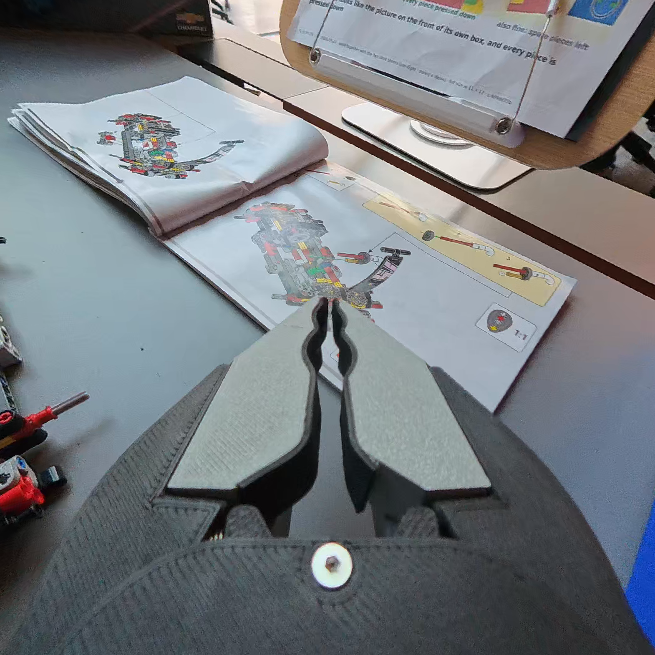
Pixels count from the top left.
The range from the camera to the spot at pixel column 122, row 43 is 54 centimeters.
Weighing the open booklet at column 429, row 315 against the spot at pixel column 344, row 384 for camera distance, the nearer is the spot at pixel column 344, row 384.
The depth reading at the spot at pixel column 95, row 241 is 26 centimeters.
